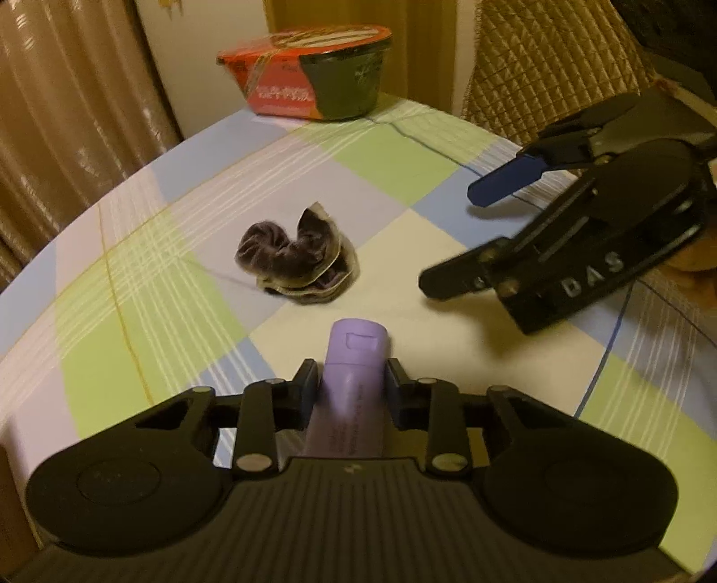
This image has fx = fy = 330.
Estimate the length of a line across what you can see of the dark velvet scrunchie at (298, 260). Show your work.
True size ≈ 6.2 cm
Edge pixels: (267, 220), (331, 301)
Size in pixels = sqrt((331 - 267)^2 + (301 - 220)^2) = 103 px
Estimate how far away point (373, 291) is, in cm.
19.7
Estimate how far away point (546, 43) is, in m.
0.440
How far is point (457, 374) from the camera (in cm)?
16.2
